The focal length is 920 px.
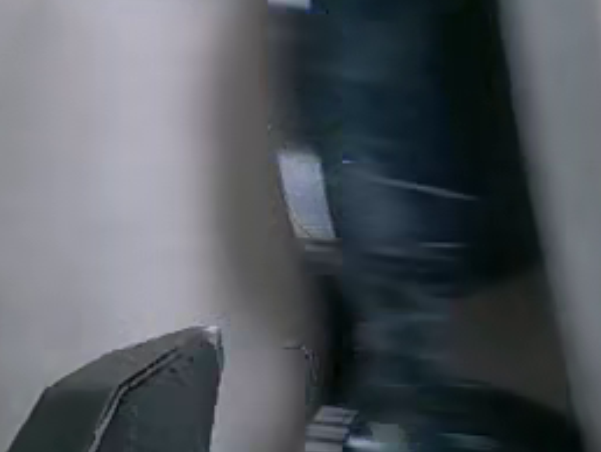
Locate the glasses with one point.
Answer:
[420,415]

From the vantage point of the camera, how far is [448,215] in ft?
0.385

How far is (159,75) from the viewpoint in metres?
0.170

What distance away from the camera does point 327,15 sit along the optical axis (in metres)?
0.129

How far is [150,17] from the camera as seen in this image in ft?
0.564

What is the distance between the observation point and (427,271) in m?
0.116

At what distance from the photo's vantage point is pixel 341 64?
0.415 ft

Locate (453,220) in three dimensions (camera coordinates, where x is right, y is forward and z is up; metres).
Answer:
(0.020, 0.117, 0.001)

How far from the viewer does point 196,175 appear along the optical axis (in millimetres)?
166

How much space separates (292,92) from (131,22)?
0.056m

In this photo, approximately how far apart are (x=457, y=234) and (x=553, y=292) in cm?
1.4

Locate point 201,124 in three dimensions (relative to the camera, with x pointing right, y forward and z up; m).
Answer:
(-0.017, 0.167, 0.018)

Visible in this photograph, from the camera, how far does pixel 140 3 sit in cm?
17.3
